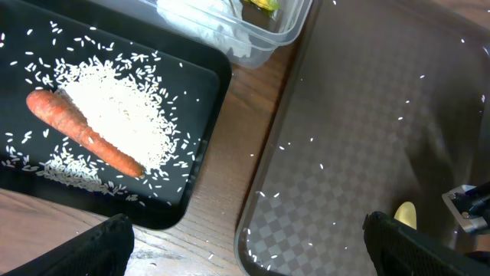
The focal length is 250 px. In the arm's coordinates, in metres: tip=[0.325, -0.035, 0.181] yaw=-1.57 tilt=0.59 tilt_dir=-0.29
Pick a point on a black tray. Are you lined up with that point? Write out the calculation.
Black tray: at (201, 77)
Spot straight below the gripper: (213, 185)
Error right in the image ≈ -0.017 m
Error up in the image ≈ 0.123 m
Image right, in the arm's axes = (cos(yaw), sin(yaw)) = (cos(-1.57), sin(-1.57)) = (0.001, -1.000)
Image up, in the arm's axes = (-sin(yaw), cos(yaw)) = (1.000, 0.001)
Move = error right * image right + error up * image up = -0.017 * (0.001, -1.000) + 0.123 * (1.000, 0.001) = (0.123, 0.017) m
Target = tip + move = (0.325, -0.035) + (0.123, 0.017) = (0.448, -0.018) m
Length of the move = sqrt(0.123^2 + 0.017^2) = 0.124 m
Lined up (within 0.02 m)? 0.124 >= 0.02, so no
